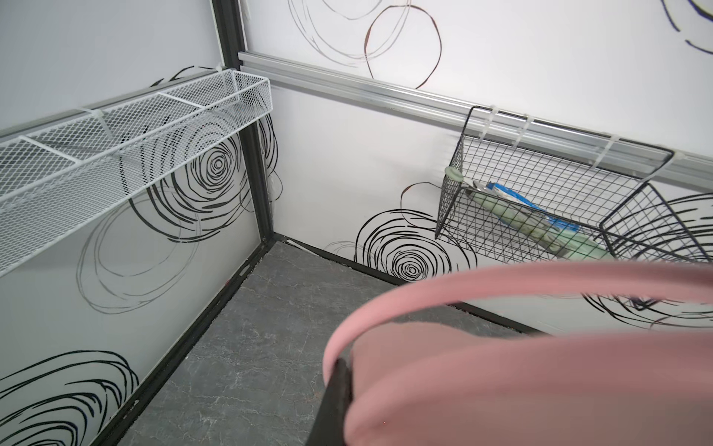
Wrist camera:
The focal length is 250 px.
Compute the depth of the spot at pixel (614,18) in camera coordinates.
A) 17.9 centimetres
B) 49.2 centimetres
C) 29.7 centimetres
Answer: C) 29.7 centimetres
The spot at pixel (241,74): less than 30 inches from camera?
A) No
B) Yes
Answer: B) Yes
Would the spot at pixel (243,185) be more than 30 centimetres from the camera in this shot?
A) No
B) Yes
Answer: B) Yes
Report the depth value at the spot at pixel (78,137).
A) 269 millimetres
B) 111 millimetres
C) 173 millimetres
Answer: A) 269 millimetres
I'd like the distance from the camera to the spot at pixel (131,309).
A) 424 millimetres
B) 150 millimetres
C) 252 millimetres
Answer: A) 424 millimetres
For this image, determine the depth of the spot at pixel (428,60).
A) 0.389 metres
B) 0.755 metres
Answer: A) 0.389 metres
